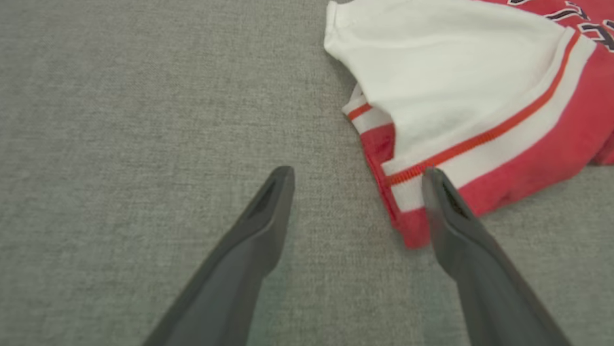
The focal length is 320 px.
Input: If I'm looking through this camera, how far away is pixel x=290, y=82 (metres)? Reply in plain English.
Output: 0.153 meters from the camera.
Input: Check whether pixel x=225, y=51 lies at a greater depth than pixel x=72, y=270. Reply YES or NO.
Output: YES
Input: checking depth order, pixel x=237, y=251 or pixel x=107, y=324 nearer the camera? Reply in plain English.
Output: It's pixel x=237, y=251.
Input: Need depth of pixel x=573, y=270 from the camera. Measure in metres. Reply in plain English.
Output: Maybe 0.108 meters.
